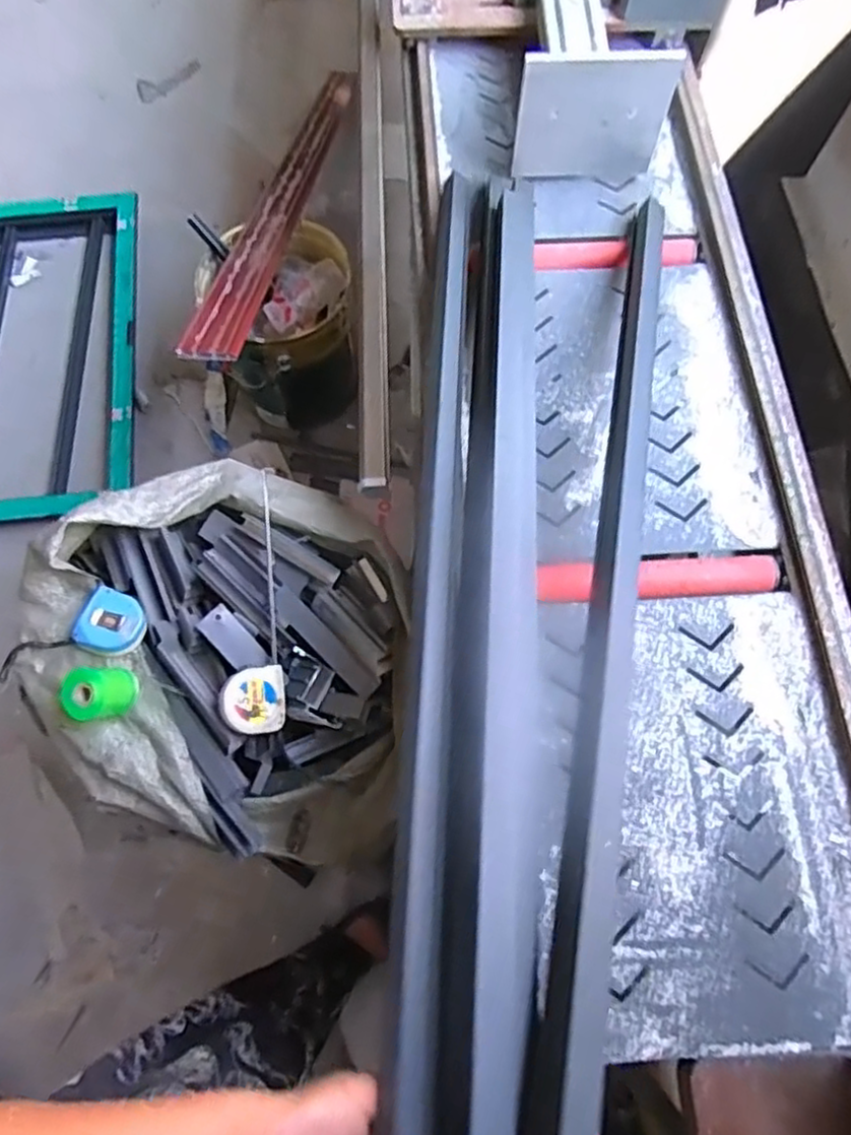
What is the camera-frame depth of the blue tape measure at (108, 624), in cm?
77.4
